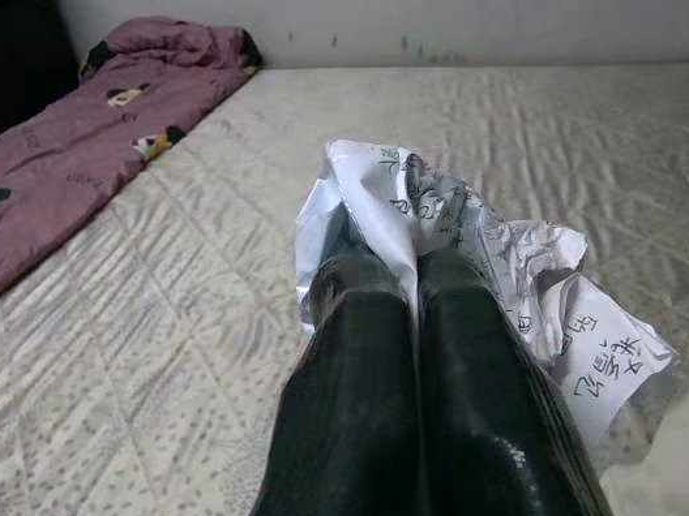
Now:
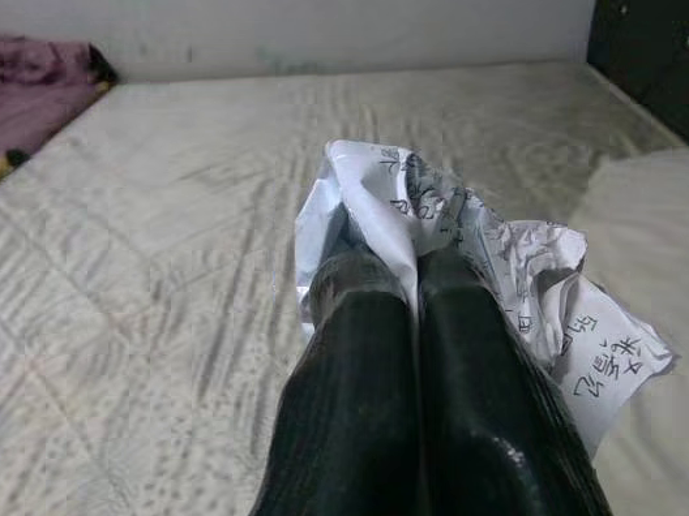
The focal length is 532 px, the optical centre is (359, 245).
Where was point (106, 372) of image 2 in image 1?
[257, 350]
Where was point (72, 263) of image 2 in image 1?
[224, 239]
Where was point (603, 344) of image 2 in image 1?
moved
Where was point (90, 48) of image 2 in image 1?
[243, 33]
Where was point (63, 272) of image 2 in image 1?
[216, 248]
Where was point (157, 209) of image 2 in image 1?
[302, 193]
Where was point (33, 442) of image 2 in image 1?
[192, 409]
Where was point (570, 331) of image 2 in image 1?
moved
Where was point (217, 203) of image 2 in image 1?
hidden
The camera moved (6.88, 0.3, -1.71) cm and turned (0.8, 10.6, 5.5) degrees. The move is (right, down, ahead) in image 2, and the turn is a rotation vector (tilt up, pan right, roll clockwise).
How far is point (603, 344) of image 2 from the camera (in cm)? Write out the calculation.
Same point in image 1: it moved, so can't triangulate
Estimated depth ≈ 11.0 cm
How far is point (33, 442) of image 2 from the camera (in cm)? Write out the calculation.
Same point in image 1: (192, 409)
Lens distortion: small
Corrected for the turn = (192, 409) rotated by (-0.8, -10.6, -5.5) degrees = (94, 452)
Parallax in x = 94 - 33 = 61 px
Pixels from centre = 94 - 359 = -265 px
Depth = (focal length × move right - pixels from centre × move ahead) / parallax = (532 × 6.88 - (-265) × (-1.71)) / 61 = (3660.16 - 453.15) / 61 = 3207.01 / 61 = 52.6 cm
